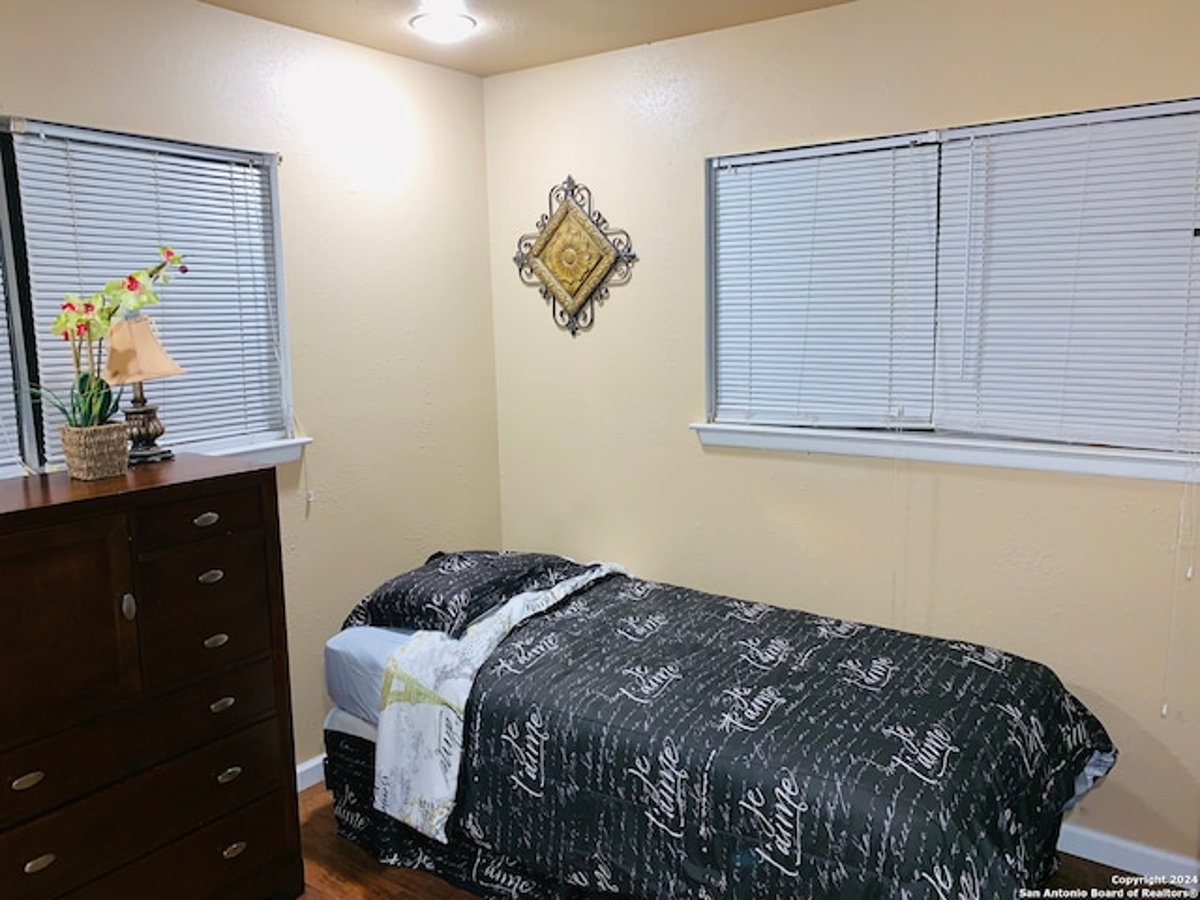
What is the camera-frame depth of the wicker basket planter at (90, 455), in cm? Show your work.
Opposite edges: (62, 449), (128, 449)
Actual size across the view ≈ 15.9 cm
Size in the image = 128 − 62 = 66 px
Focal length ≈ 920 px
Depth = focal length × actual size ÷ size in the image = 920 × 15.9 ÷ 66 = 221.6 cm
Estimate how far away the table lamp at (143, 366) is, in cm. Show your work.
Opposite edges: (127, 314), (170, 459)
Actual size across the view ≈ 37.8 cm
Size in the image = √((170 − 127)² + (459 − 314)²) = 151 px
Depth = focal length × actual size ÷ size in the image = 920 × 37.8 ÷ 151 = 230.3 cm
